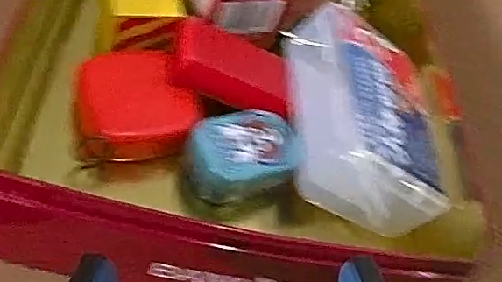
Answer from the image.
The true length of the red block at (213, 64), not its pixel size, is 5.2 centimetres.
The range from the camera to the yellow block at (139, 8) is 23.2 centimetres.
Going straight from the red block at (213, 64) to the yellow block at (139, 8) covers 4.2 centimetres.
